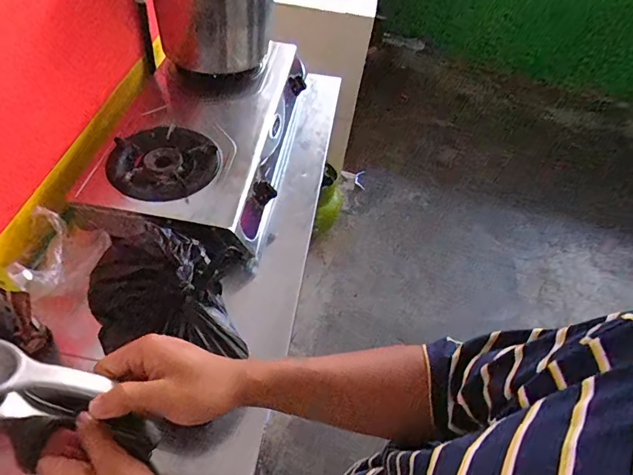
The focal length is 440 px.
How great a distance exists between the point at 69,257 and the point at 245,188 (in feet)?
1.19

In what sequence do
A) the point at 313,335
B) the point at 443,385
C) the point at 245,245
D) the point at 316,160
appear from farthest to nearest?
the point at 313,335
the point at 316,160
the point at 245,245
the point at 443,385

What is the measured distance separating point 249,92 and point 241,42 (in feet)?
0.38

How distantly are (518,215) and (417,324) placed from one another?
677 mm

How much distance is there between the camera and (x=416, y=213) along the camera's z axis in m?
2.19

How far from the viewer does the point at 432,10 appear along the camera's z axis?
3.991ft

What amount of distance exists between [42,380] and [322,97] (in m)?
1.09

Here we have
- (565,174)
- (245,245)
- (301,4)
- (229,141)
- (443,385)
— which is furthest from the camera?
(565,174)

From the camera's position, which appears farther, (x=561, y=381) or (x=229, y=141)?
(x=229, y=141)

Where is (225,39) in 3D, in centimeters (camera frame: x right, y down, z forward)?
(-21.6, -46.1, 103.6)

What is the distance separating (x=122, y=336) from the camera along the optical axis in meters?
0.65

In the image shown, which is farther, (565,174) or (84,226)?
(565,174)

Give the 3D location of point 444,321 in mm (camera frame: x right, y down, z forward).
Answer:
(535, 356, 1906)

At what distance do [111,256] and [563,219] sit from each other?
197.1 cm

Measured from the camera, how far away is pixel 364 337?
1782 millimetres

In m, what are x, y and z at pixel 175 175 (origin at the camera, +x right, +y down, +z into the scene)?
(-0.289, -0.126, 0.885)

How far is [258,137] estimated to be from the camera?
1.01 meters

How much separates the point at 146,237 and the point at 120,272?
0.251ft

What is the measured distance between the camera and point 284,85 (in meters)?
1.13

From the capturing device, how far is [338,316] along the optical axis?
1.76m

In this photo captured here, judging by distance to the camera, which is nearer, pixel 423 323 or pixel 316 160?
pixel 316 160

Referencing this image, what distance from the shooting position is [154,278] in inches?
26.38

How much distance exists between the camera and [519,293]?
2.06 meters
